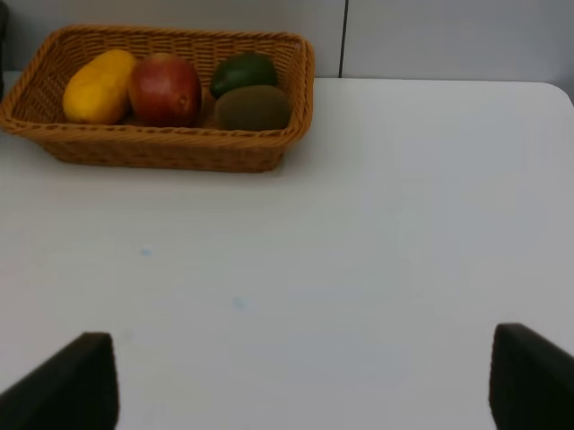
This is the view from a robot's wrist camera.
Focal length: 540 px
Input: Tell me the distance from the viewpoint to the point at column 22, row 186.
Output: Its depth is about 53.8 cm.
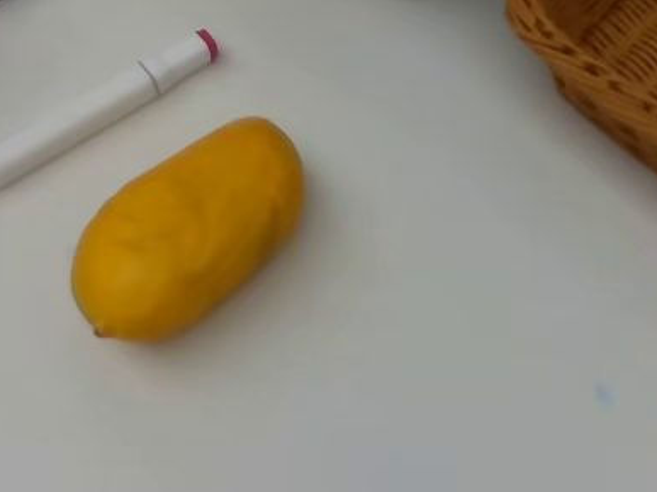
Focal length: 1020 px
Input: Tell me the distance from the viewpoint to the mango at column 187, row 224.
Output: Its depth is about 41.5 cm.
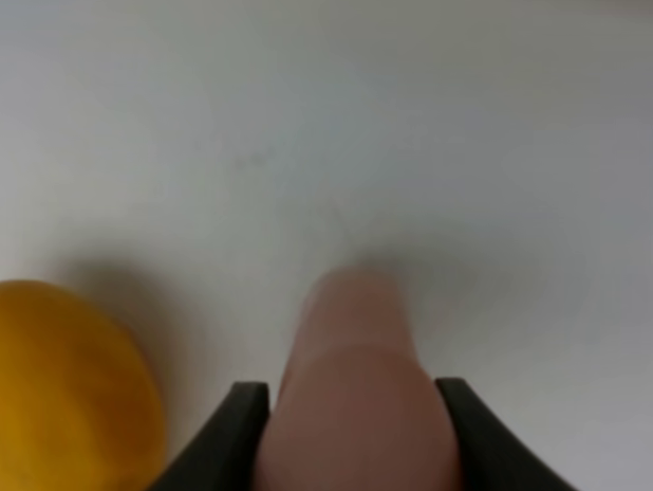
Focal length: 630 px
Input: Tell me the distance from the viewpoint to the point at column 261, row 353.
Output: Its depth is about 19.8 cm.
